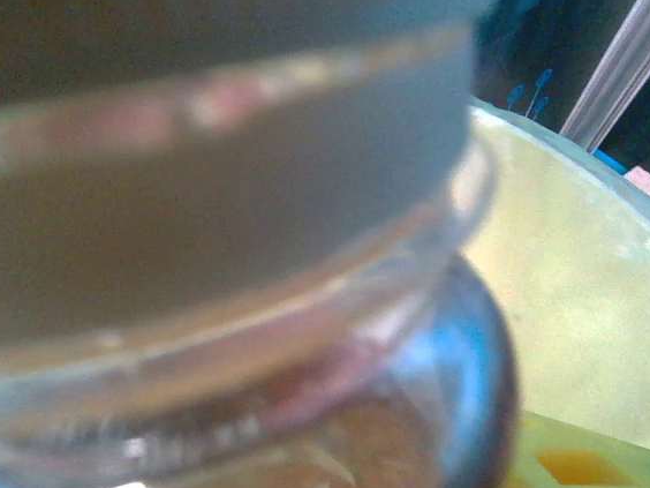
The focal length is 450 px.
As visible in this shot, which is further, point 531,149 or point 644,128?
point 644,128

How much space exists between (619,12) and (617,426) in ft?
1.332

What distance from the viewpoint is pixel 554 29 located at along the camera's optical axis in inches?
13.82

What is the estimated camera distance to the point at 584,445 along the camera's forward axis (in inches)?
2.65

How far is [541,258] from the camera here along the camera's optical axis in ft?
0.467

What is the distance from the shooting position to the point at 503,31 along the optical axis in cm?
31.0

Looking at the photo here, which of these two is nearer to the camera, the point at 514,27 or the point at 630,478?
the point at 630,478

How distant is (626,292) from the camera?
122 mm

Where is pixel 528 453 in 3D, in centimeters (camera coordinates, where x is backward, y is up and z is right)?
(-6.8, -3.3, 3.2)

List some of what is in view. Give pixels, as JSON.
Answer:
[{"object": "blurred clear bottle", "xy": [300, 438]}]

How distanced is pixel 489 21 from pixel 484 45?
1.8 centimetres

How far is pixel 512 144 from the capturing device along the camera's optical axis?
0.131m

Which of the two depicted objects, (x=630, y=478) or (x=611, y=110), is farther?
(x=611, y=110)

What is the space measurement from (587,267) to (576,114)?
453 mm

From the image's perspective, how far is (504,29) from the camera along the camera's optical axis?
0.308 meters

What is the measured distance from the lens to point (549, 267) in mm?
141

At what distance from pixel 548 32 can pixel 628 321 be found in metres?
0.303

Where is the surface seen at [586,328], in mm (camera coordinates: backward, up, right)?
(-138, -26, 81)
